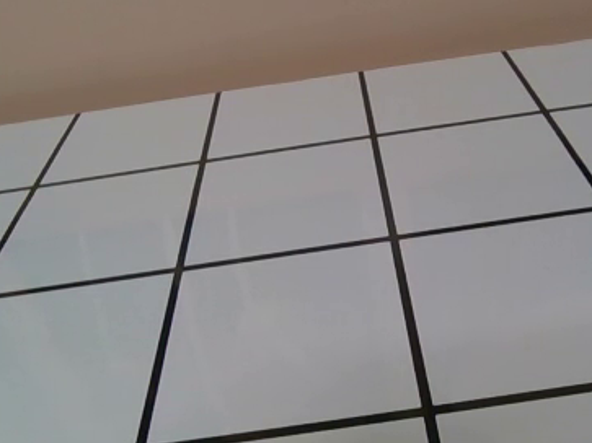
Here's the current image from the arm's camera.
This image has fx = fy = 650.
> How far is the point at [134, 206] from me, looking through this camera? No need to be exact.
Around 36 centimetres
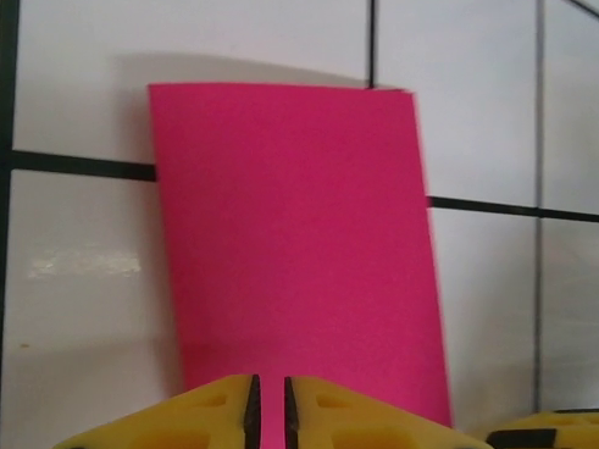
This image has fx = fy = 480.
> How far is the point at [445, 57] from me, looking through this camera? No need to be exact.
Around 17 centimetres
